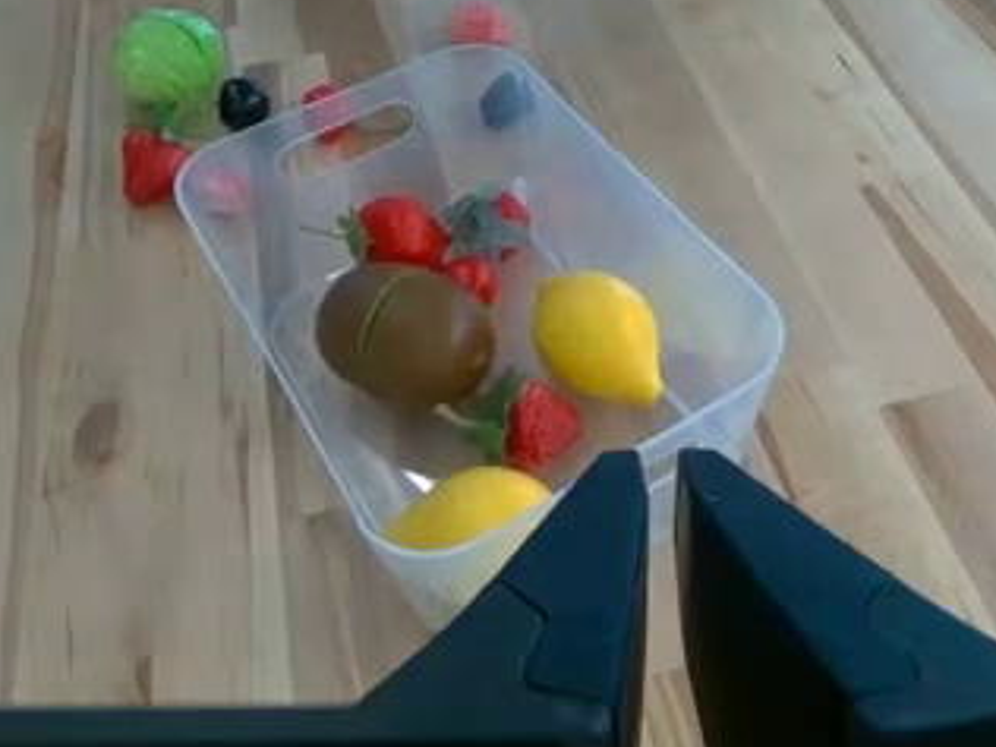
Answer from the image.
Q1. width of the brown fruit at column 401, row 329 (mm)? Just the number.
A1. 63

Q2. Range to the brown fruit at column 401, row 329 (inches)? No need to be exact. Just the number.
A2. 14

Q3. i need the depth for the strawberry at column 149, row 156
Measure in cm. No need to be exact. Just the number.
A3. 47

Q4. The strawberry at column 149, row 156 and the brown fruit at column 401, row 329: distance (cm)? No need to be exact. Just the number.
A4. 19

